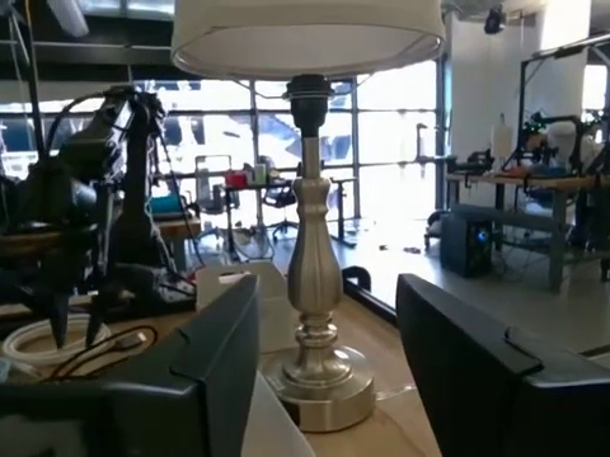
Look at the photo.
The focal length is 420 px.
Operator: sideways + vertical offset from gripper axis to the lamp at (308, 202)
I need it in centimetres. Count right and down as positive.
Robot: [-0.1, 6.9]
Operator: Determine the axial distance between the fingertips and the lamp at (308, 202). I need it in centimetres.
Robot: 30.6
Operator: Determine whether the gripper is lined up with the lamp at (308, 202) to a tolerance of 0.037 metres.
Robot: No.
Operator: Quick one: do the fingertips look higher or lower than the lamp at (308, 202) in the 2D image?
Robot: Lower.
